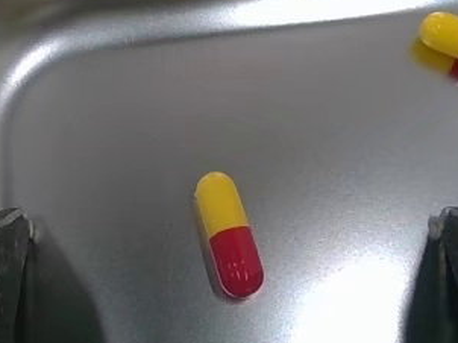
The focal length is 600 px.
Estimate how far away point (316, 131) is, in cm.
11.1
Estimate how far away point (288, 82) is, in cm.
11.5
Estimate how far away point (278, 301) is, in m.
0.099
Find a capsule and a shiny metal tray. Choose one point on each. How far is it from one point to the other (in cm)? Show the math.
Capsule: at (226, 231), depth ≈ 9.9 cm
Shiny metal tray: at (85, 28), depth ≈ 11.6 cm
Gap across the image ≈ 4.6 cm
Depth gap = 11.6 - 9.9 = 1.7 cm
Total distance = √(gap across the image² + depth gap²) = √(4.6² + 1.7²) = 4.9 cm
